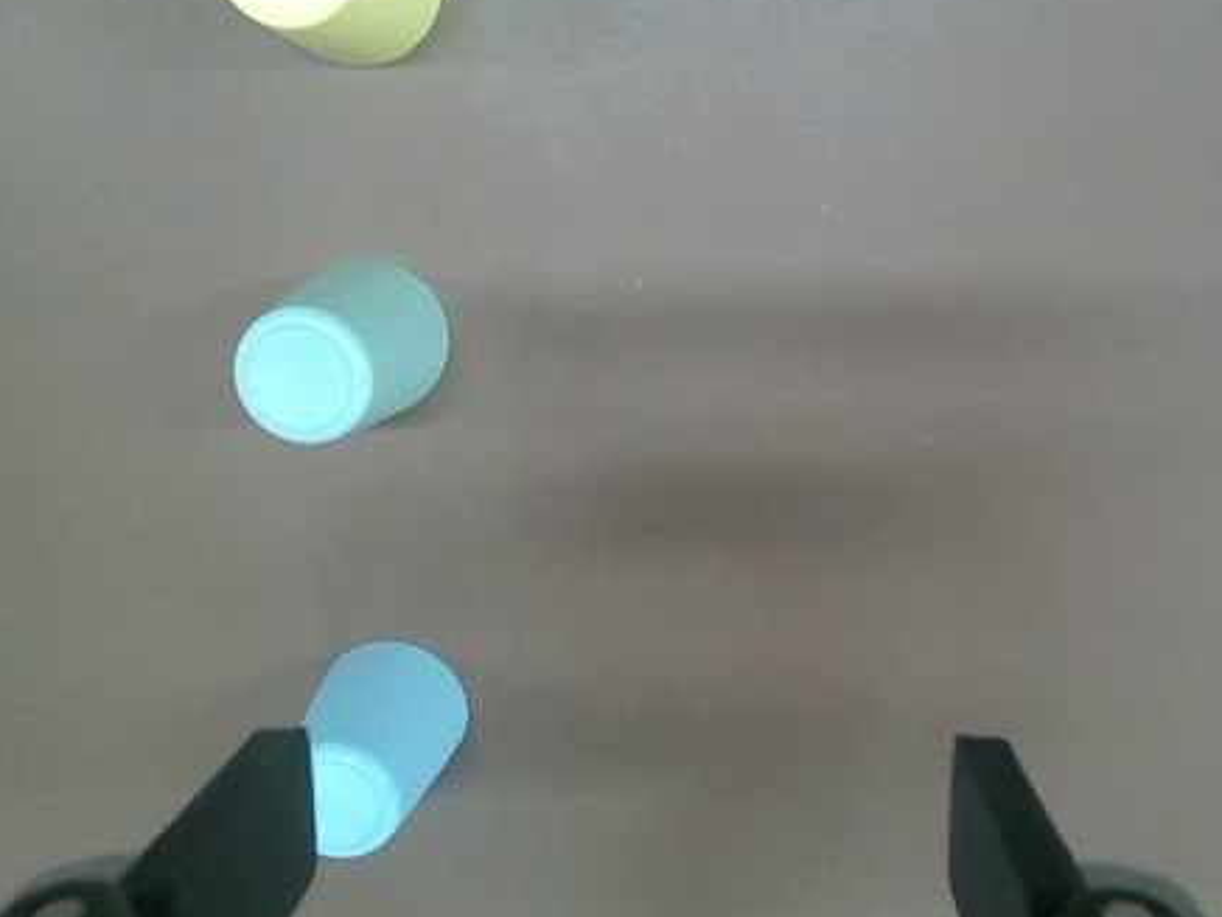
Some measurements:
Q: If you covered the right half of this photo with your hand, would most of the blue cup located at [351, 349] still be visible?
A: yes
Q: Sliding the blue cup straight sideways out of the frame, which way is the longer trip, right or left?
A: right
